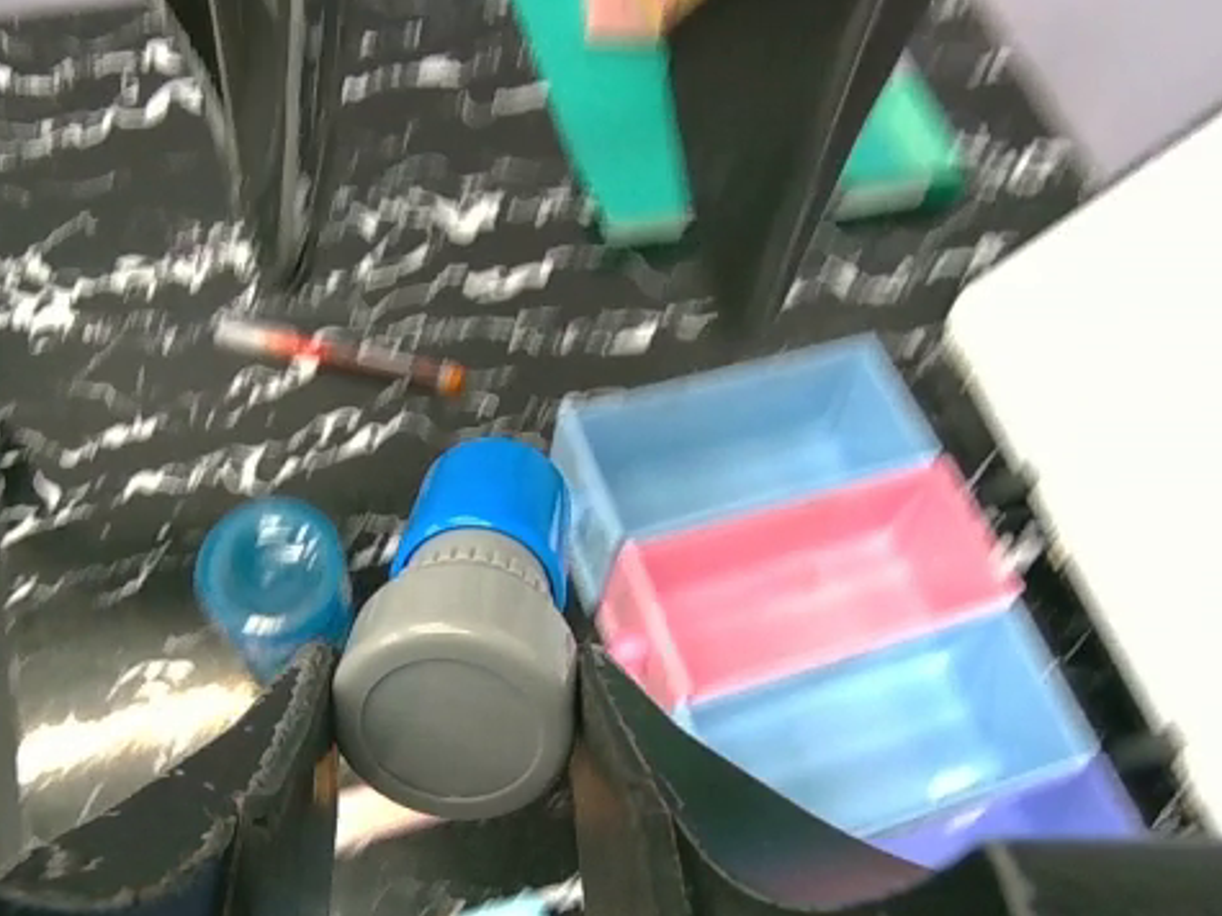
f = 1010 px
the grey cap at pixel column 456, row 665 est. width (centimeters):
3.0
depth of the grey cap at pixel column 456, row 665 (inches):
4.9
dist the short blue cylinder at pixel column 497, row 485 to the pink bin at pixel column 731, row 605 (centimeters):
38.4
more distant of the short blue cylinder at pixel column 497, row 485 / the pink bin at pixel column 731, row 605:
pink bin
